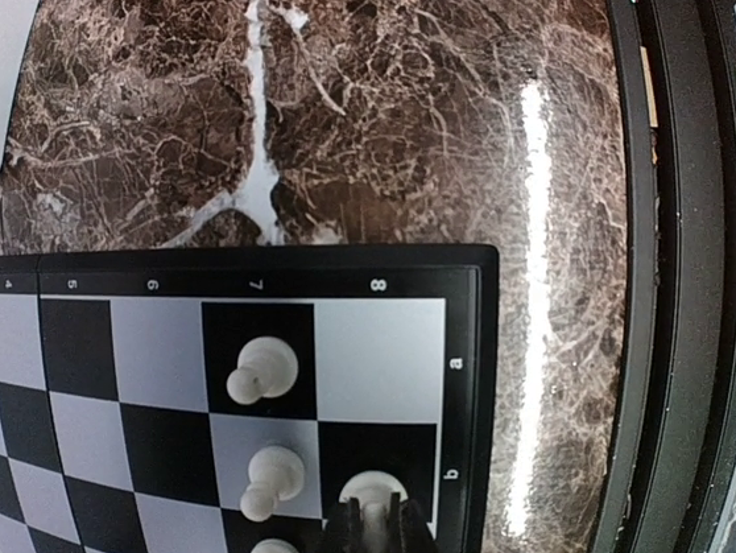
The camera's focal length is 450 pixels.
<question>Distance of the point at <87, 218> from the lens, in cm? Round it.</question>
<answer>About 14 cm from the camera.</answer>
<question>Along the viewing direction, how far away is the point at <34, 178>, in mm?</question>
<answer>137 mm from the camera.</answer>
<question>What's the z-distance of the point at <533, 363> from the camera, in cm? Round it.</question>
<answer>Estimated at 13 cm.</answer>
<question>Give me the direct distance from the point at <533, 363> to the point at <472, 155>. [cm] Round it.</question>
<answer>Best guess: 6 cm.</answer>
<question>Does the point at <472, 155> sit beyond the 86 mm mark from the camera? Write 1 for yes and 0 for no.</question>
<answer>1</answer>
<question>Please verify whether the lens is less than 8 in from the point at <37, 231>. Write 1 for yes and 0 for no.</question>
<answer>1</answer>
